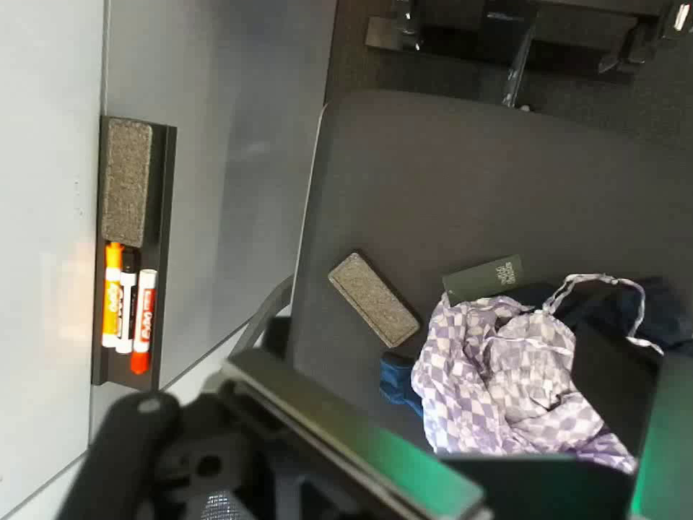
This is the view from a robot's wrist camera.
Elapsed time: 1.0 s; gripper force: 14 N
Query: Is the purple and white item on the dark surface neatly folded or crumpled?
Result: It is crumpled.
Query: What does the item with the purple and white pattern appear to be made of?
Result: Thin woven fabric
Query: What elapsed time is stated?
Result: The stated elapsed time is 1.0 s.
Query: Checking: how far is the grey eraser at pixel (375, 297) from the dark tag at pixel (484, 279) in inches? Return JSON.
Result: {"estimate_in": 5.3}
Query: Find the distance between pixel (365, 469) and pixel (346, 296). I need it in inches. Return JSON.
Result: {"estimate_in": 23.3}
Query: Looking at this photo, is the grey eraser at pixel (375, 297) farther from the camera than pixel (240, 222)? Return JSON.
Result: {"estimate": false}
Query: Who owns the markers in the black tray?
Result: The photo does not show who owns the markers.
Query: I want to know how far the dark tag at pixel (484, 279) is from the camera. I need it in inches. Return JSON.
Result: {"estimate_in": 25.5}
